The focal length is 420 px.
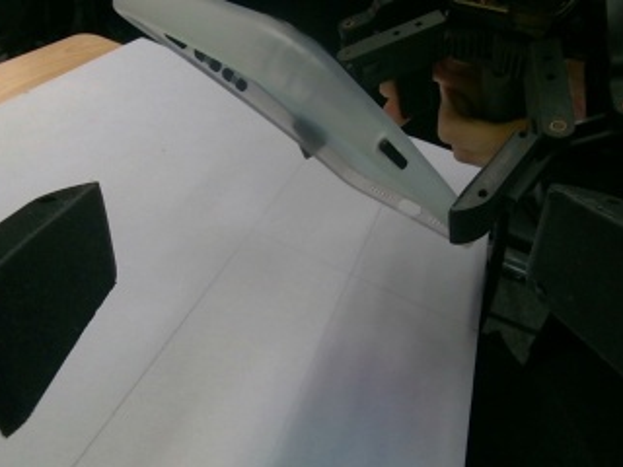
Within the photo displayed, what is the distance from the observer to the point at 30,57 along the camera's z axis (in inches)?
20.84

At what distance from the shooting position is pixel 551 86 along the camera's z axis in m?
0.153

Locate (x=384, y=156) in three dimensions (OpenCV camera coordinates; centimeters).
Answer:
(1.7, -1.8, 9.9)

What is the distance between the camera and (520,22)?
0.548 ft

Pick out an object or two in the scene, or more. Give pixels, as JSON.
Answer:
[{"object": "case", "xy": [300, 88]}]

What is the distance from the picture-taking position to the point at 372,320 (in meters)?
0.324

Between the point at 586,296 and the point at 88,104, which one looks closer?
the point at 586,296

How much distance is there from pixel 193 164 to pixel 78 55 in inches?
11.98

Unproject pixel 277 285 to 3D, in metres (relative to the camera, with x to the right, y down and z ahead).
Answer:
(-0.027, 0.040, 0.328)

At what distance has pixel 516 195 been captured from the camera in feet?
0.461

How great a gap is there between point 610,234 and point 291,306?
10.18 inches

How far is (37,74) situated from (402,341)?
52.4cm

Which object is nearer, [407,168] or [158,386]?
[407,168]

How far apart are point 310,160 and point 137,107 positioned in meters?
0.200

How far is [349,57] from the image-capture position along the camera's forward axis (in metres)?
0.193

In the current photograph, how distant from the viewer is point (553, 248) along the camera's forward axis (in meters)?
0.086

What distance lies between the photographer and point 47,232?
6.8 centimetres

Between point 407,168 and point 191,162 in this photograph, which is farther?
point 191,162
